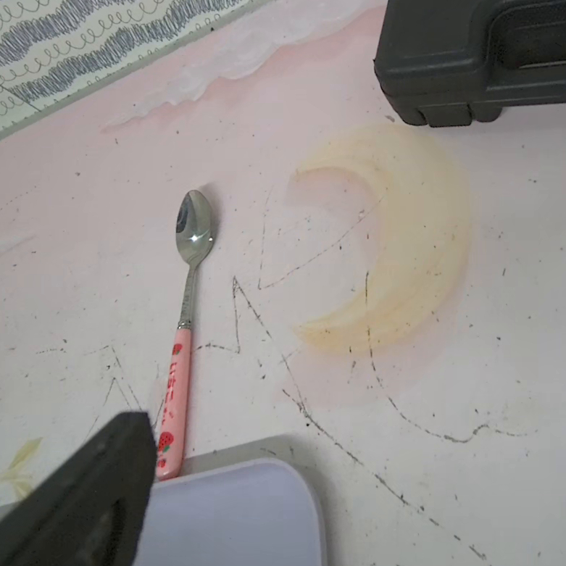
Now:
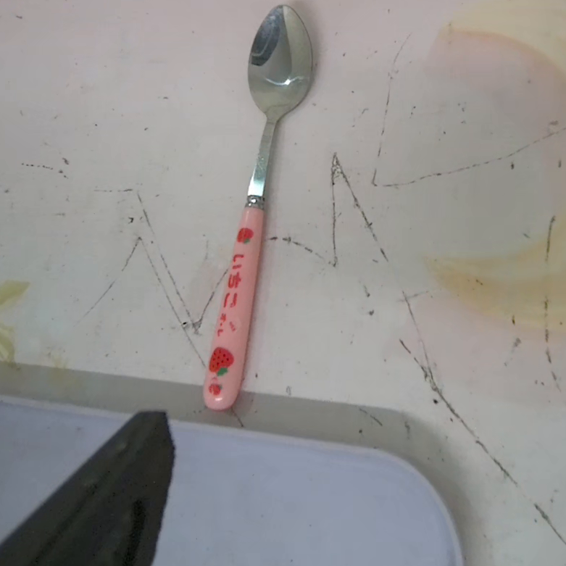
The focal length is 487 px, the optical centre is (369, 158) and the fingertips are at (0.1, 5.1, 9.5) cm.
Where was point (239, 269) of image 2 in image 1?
[174, 373]
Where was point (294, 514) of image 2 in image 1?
[220, 537]
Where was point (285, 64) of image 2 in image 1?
[194, 226]
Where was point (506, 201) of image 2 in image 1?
[338, 271]
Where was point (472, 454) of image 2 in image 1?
[333, 453]
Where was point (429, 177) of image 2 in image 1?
[292, 272]
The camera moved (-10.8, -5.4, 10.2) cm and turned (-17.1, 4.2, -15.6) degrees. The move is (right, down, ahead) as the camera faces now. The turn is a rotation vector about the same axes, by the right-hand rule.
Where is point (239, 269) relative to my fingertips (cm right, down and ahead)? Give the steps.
Match in image 1: (174, 373)
Lens distortion: small
Corrected for the turn = (174, 373) rotated by (17.1, -4.2, 15.6) degrees = (115, 160)
Parallax in x = 115 - 239 = -124 px
Pixels from centre = 115 - 369 = -254 px
Depth = (focal length * move right - pixels from centre * move ahead) / parallax = (487 * (-10.8) - (-254) * 10.2) / (-124) = (-5259.6 - (-2590.8)) / (-124) = -2668.8 / (-124) = 21.5 cm
Right of the camera ~ -5.8 cm
Down from the camera ~ 4.6 cm
Offset = (right, down, depth) - fingertips = (-5.8, 4.6, 21.5) - (0.1, 5.1, 9.5) = (-5.9, -0.5, 12.0) cm
Between the fingers? no
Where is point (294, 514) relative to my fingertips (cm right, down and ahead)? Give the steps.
Match in image 1: (220, 537)
Lens distortion: small
Corrected for the turn = (220, 537) rotated by (17.1, -4.2, 15.6) degrees = (138, 303)
Parallax in y = 303 - 514 = -211 px
Pixels from centre = 303 - 158 = 145 px
Depth = (focal length * move down - pixels from centre * move ahead) / parallax = (487 * (-5.4) - 145 * 10.2) / (-211) = (-2629.8 - 1479) / (-211) = -4108.8 / (-211) = 19.5 cm
Right of the camera ~ -3.0 cm
Down from the camera ~ 13.3 cm
Offset = (right, down, depth) - fingertips = (-3.0, 13.3, 19.5) - (0.1, 5.1, 9.5) = (-3.1, 8.2, 10.0) cm
Between the fingers? no
